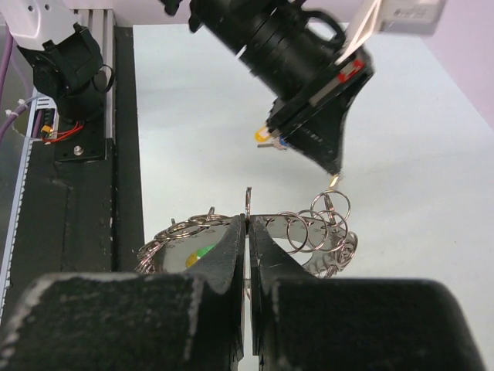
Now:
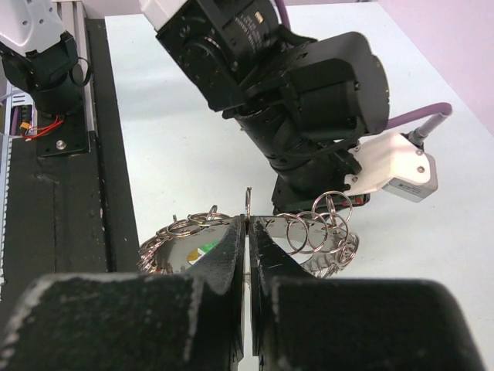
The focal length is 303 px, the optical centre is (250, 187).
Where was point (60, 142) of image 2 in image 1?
[78, 148]
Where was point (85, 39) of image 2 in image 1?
[112, 47]
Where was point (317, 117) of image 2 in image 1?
moved
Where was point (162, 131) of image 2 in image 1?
[178, 143]
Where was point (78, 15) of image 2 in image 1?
[108, 23]
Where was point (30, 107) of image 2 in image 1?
[53, 110]
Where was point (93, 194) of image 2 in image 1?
[105, 202]
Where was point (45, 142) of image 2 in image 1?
[64, 147]
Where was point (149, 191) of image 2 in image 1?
[160, 203]
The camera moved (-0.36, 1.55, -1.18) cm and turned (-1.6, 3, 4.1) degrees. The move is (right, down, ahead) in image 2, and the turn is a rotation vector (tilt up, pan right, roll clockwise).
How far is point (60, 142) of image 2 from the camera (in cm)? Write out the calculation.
In image 1: (78, 148)
Lens distortion: small
With the camera's turn undone = (78, 148) rotated by (1.6, -3, -4.1) degrees = (53, 151)
Parallax in y = 151 − 142 = 9 px, too small to triangulate
Estimated depth ≈ 45.8 cm
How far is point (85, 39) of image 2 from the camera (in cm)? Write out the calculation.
In image 1: (112, 47)
Lens distortion: small
With the camera's turn undone = (112, 47) rotated by (1.6, -3, -4.1) degrees = (80, 44)
Parallax in x = 80 − 85 = -5 px, too small to triangulate
Estimated depth ≈ 60.5 cm
